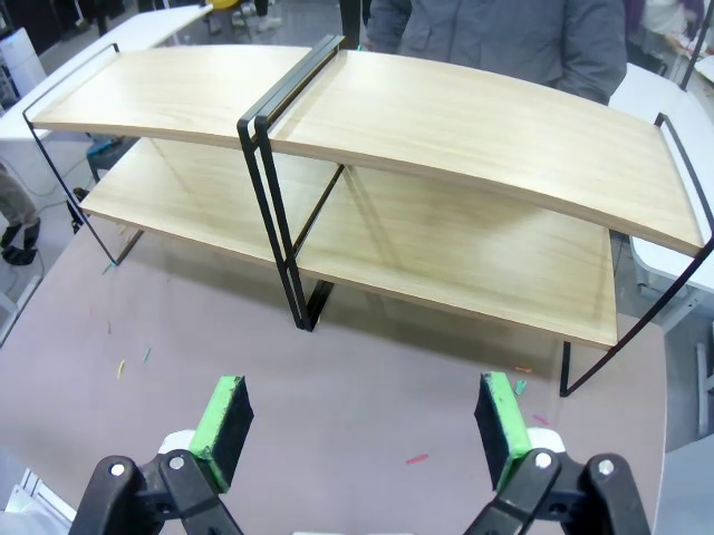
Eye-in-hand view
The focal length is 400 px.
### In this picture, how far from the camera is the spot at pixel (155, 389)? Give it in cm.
54.8 centimetres

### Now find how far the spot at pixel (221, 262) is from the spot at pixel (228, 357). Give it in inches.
7.2 inches

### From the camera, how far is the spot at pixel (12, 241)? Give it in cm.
172.7 centimetres

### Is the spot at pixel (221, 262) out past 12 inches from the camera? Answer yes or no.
yes

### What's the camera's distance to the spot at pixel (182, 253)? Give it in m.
0.697 metres

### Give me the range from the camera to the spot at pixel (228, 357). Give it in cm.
57.9 centimetres

